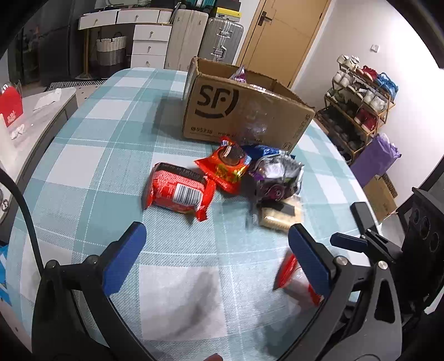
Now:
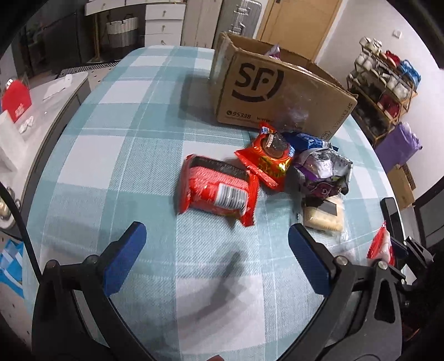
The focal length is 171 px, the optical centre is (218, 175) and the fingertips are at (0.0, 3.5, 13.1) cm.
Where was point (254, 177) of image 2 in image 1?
[211, 182]
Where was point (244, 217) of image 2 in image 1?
[198, 213]
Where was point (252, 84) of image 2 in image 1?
[211, 103]
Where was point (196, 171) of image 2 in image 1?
[159, 174]
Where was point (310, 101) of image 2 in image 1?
[267, 116]
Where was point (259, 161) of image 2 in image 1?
[216, 168]
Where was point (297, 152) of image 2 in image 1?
[253, 160]
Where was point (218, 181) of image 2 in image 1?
[176, 182]
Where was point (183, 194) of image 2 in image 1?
[148, 193]
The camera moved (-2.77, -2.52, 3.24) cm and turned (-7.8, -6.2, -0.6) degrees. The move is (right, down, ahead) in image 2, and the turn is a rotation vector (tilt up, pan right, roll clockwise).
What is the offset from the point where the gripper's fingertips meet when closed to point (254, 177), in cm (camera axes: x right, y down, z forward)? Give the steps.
Match in image 1: (211, 182)
Lens distortion: small
Without the rotation = (211, 182) rotated by (7.8, 6.2, 0.6) degrees = (230, 159)
Parallax in x = 230 - 254 = -24 px
Pixels from centre = 230 - 218 = 12 px
Depth = (focal length * move right - pixels from centre * move ahead) / parallax = (171 * (-2.77) - 12 * 3.24) / (-24) = (-473.67 - 38.88) / (-24) = -512.55 / (-24) = 21.4 cm
Right of the camera = (x - centre x) * depth / focal length = (254 - 218) * 21.4 / 171 = 4.5 cm
Down from the camera = (y - centre y) * depth / focal length = (177 - 175) * 21.4 / 171 = 0.3 cm
From the fingertips = (right, down, depth) - fingertips = (4.5, 0.3, 21.4) - (0.0, 3.5, 13.1) = (4.5, -3.2, 8.3) cm
If I closed now, would that point be between the fingertips? no
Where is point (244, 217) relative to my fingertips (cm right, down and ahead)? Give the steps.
Match in image 1: (198, 213)
Lens distortion: small
Without the rotation = (198, 213) rotated by (7.8, 6.2, 0.6) degrees = (217, 189)
Parallax in y = 189 - 217 = -28 px
Pixels from centre = 189 - 175 = 14 px
Depth = (focal length * move down - pixels from centre * move ahead) / parallax = (171 * (-2.52) - 14 * 3.24) / (-28) = (-430.92 - 45.36) / (-28) = -476.28 / (-28) = 17.0 cm
Right of the camera ~ 2.7 cm
Down from the camera ~ 4.3 cm
From the fingertips = (right, down, depth) - fingertips = (2.7, 4.3, 17.0) - (0.0, 3.5, 13.1) = (2.7, 0.8, 3.9) cm
If I closed now, would that point be between the fingertips? no
